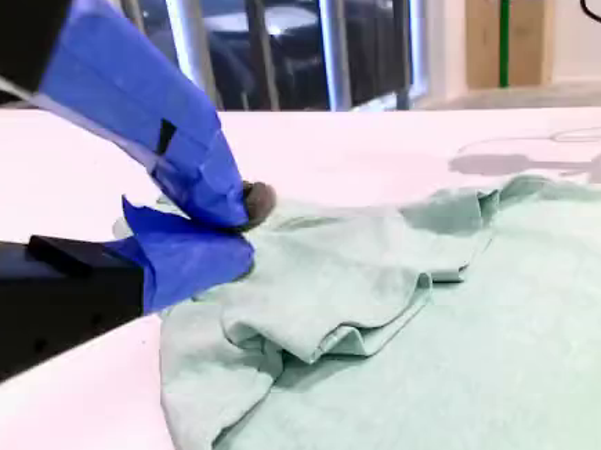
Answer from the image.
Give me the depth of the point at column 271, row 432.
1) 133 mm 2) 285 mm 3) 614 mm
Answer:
1
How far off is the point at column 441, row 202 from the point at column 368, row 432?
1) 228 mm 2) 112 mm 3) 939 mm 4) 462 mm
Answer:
2
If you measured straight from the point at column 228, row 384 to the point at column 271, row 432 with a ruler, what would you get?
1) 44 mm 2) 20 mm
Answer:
2
